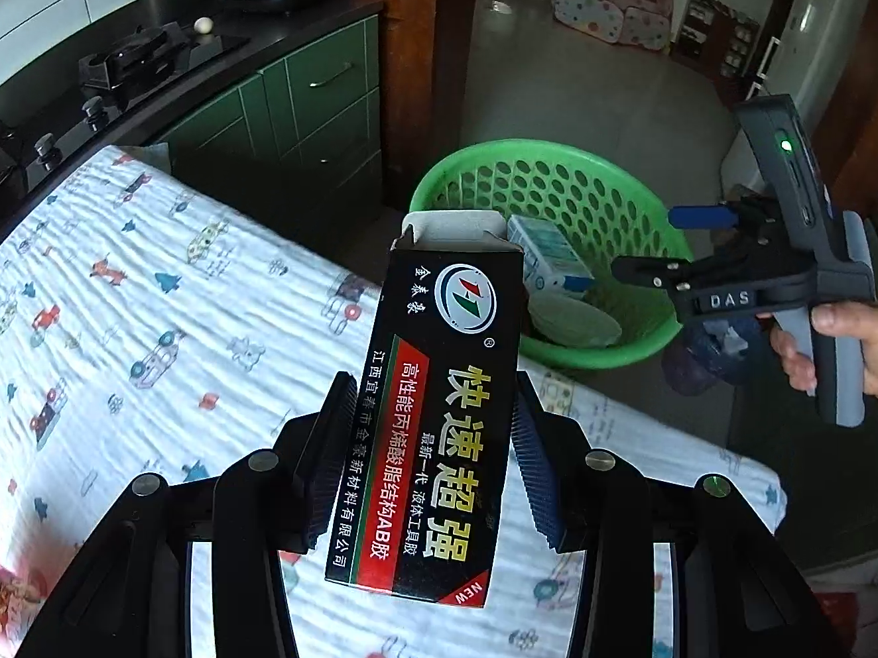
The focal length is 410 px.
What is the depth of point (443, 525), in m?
0.086
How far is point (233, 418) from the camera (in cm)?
21.5
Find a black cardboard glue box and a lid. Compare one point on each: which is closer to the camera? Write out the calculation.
Black cardboard glue box: pixel (416, 516), depth ~ 8.8 cm
Lid: pixel (570, 321), depth ~ 36.7 cm
Depths: 8.8 < 36.7
Closer to the camera: black cardboard glue box
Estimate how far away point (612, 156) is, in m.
1.813
